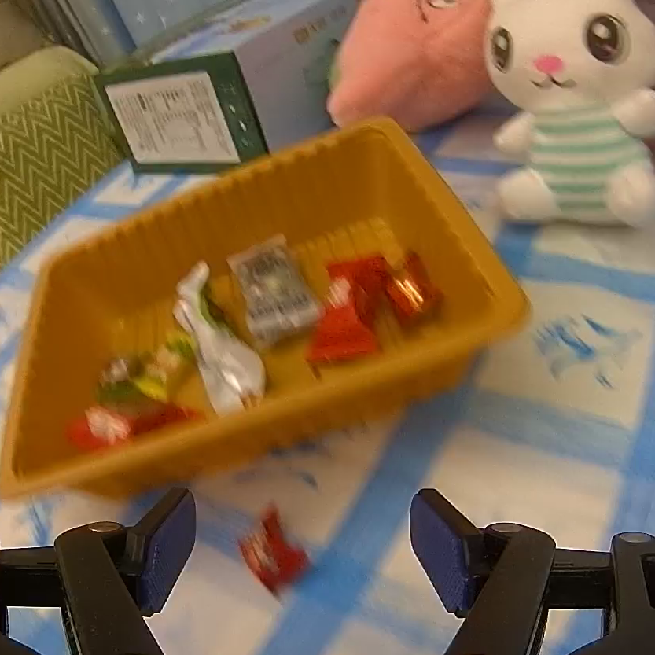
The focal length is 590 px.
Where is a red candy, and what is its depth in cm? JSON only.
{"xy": [271, 556], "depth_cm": 25.6}
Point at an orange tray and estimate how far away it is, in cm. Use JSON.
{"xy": [358, 190], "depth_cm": 39.6}
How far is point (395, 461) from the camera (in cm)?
28.8
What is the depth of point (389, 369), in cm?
24.2
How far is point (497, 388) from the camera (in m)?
0.296
